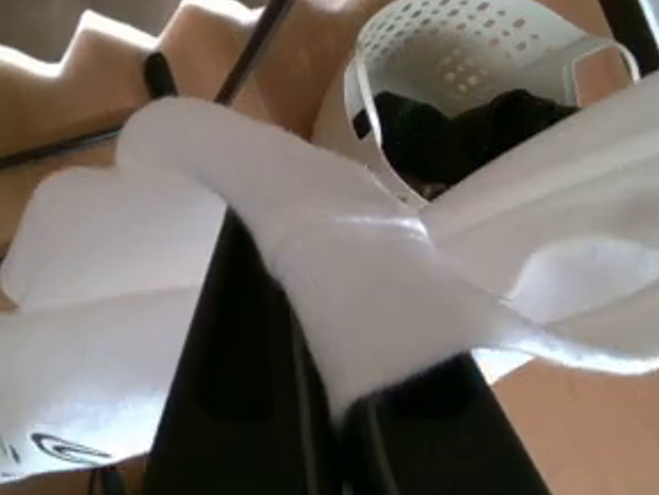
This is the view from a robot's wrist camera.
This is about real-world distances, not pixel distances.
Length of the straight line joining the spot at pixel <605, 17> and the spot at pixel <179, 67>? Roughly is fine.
Around 1.0 m.

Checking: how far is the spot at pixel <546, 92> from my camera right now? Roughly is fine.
It's roughly 1.3 m from the lens.

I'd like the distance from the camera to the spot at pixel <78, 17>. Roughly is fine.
Looks like 1.2 m.

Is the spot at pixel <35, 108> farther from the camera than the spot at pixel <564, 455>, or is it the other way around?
The farther one is the spot at pixel <564, 455>.

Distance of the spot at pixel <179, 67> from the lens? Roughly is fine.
The spot at pixel <179, 67> sits about 1.3 m away.

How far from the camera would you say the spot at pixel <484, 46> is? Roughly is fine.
That's 1.3 m.

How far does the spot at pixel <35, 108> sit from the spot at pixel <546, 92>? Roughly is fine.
My estimate is 0.9 m.

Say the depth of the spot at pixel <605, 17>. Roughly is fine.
Around 1.7 m.

